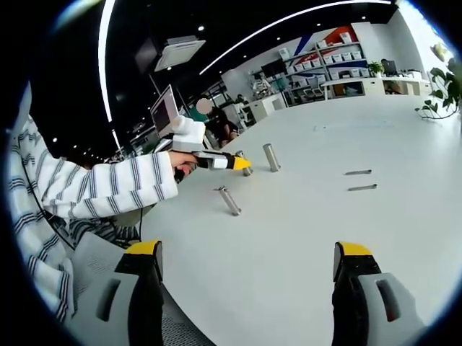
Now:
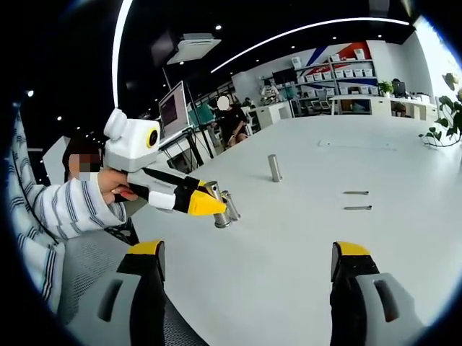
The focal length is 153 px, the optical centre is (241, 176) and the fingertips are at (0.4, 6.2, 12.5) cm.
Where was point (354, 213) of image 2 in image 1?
[358, 194]
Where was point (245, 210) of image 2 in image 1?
[244, 205]
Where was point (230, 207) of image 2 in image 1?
[229, 202]
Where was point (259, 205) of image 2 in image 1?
[258, 196]
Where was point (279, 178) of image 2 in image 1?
[277, 167]
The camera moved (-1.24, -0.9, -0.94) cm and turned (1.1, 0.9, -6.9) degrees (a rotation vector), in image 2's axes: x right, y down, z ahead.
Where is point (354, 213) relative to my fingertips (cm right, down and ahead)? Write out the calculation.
In image 1: (358, 194)
Lens distortion: too large to triangulate
Estimated depth ≈ 19.4 cm
Right of the camera ≈ 18.4 cm
Down from the camera ≈ 6.0 cm
From the fingertips = (right, down, depth) - fingertips = (18.4, 6.0, 19.4) - (0.4, 6.2, 12.5) = (18.0, -0.2, 6.9) cm
If I closed now, would that point be between the fingertips? no
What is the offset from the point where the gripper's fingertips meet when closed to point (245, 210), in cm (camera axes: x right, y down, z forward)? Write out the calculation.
In image 1: (244, 205)
Lens distortion: small
Corrected for the turn = (244, 205) rotated by (-1.1, -0.9, 6.9) degrees = (238, 208)
Parallax in x = 238 - 245 = -7 px, too small to triangulate
Estimated depth ≈ 30.1 cm
Right of the camera ≈ 0.8 cm
Down from the camera ≈ 6.9 cm
From the fingertips = (right, down, depth) - fingertips = (0.8, 6.9, 30.1) - (0.4, 6.2, 12.5) = (0.4, 0.7, 17.6) cm
If I closed now, would that point be between the fingertips? no
